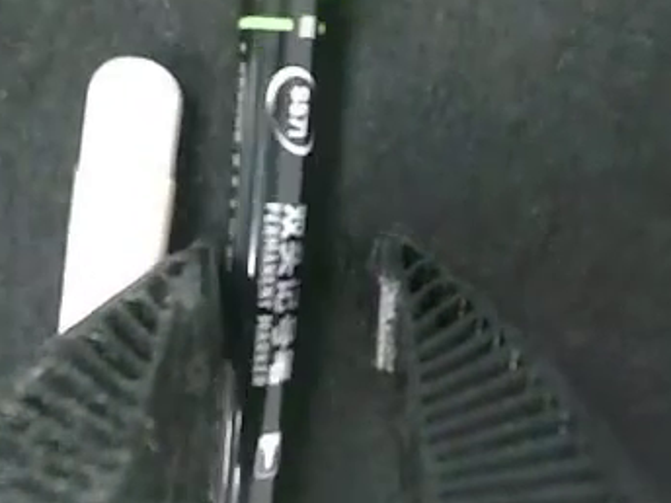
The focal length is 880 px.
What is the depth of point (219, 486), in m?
0.12
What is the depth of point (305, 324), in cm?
12.7
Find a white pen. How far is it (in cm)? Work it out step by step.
Pixel: (119, 193)
Endpoints: (71, 191), (173, 203)
Size in pixels = sqrt((173 - 71)**2 + (203 - 191)**2) = 103 px
Real size ~ 1.4 cm
Distance from the camera = focal length * real size / size in pixels = 880 * 1.4 / 103 = 12.0 cm
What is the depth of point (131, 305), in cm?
10.9
